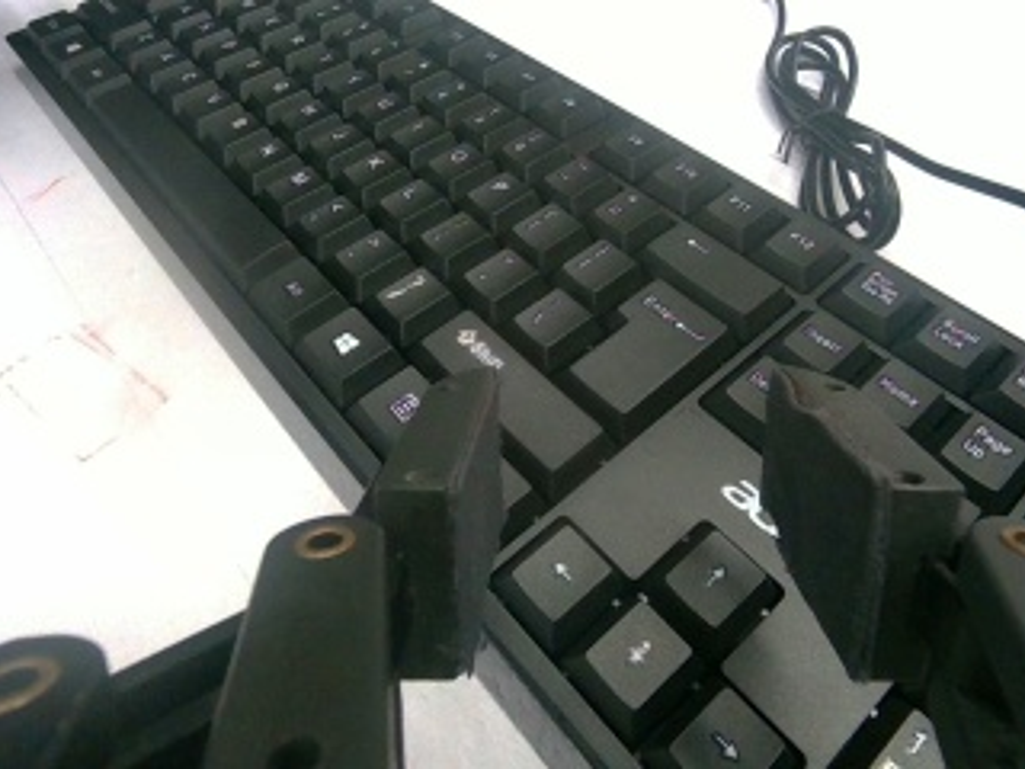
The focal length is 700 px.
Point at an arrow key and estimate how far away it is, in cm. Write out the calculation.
Pixel: (565, 575)
Edges: (520, 618), (598, 551)
Apparent span = √((598 - 520)² + (618 - 551)²) = 103 px
Actual span ≈ 1.8 cm
Distance = focal length · actual span / apparent span = 700 · 1.8 / 103 = 12.2 cm
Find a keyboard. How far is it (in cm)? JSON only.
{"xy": [376, 158], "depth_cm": 19.5}
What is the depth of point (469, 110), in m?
0.210
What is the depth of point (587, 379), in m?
0.146
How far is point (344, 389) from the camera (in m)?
0.150
